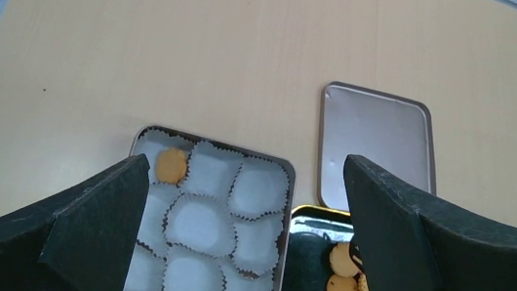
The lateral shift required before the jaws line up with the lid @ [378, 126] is 17.8 cm to the right.
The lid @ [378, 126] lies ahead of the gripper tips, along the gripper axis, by 25.9 cm.
